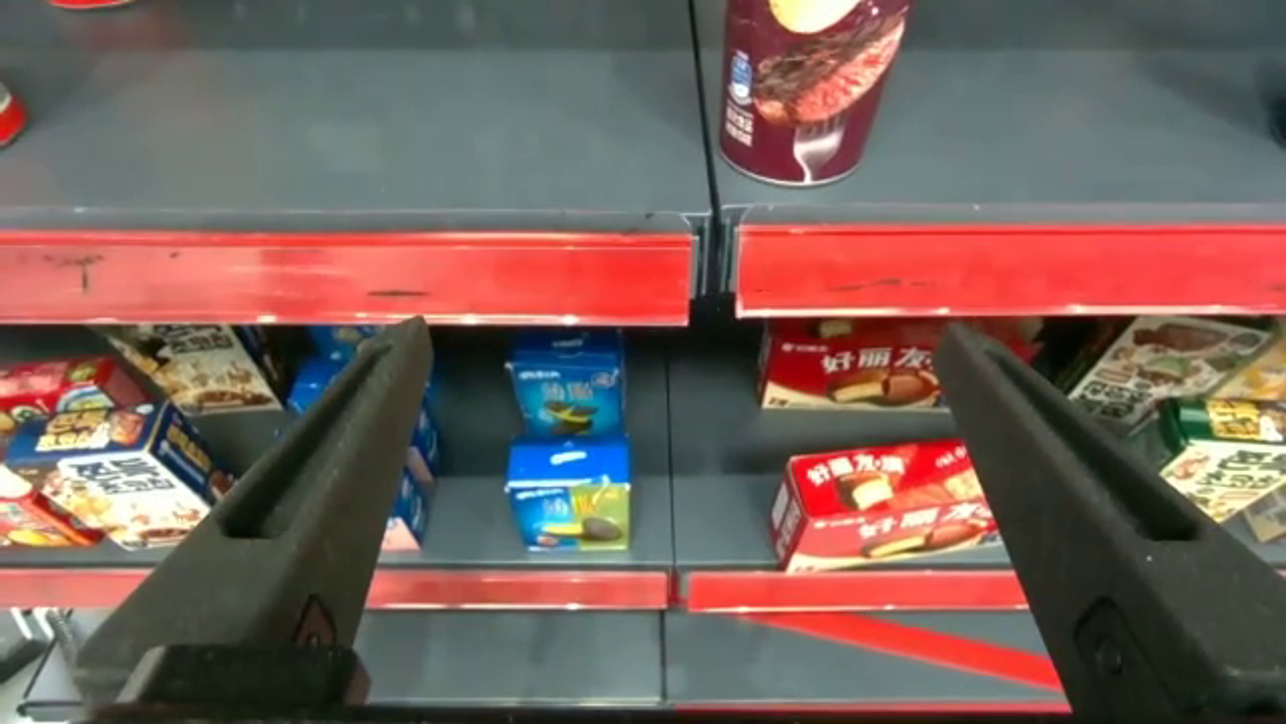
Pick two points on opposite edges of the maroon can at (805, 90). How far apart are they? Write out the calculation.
True span ≈ 6.2 cm
Endpoints: (723, 87), (878, 94)
Apparent span = √((878 - 723)² + (94 - 87)²) = 155 px
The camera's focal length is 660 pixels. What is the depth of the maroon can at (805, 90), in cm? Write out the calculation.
Distance = focal length × true span / apparent span = 660 × 6.2 / 155 = 26.4 cm
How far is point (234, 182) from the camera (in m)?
0.29
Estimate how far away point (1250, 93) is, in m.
0.32
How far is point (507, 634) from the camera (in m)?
0.88
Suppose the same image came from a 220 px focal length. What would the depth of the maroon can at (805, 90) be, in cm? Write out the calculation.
Distance = focal length × true span / apparent span = 220 × 6.2 / 155 = 8.8 cm
